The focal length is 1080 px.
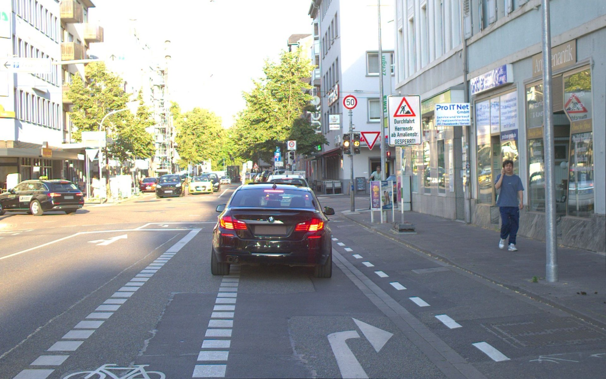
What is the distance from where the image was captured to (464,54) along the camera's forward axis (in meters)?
31.1

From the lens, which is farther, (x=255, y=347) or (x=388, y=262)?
(x=388, y=262)

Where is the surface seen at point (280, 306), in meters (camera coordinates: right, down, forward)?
(-0.26, 1.49, 13.49)

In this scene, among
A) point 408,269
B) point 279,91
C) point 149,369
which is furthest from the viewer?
point 279,91

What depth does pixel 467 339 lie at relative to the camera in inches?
417

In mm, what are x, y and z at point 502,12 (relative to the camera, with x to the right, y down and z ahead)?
(4823, -4135, 25944)

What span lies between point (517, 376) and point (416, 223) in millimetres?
24273

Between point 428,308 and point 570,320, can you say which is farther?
point 428,308

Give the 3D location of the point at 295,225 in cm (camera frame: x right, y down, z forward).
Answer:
(-8, 57, 1579)

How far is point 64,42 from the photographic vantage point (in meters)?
76.1

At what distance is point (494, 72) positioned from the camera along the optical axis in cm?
2714

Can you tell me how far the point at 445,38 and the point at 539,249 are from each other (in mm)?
15091

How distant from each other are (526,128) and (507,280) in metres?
9.65

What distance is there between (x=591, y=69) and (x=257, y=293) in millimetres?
8167

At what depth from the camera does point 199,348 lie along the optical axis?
33.1ft

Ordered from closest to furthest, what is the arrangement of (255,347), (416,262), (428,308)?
(255,347)
(428,308)
(416,262)

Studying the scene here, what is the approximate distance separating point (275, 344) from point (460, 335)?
1.92 metres

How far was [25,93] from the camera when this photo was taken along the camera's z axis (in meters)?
63.0

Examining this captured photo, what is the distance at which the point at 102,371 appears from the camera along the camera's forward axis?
876cm

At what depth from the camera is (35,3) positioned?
66.7 meters

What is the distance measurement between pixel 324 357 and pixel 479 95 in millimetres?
20607

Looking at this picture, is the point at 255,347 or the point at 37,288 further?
the point at 37,288

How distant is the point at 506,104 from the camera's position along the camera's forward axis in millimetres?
26456
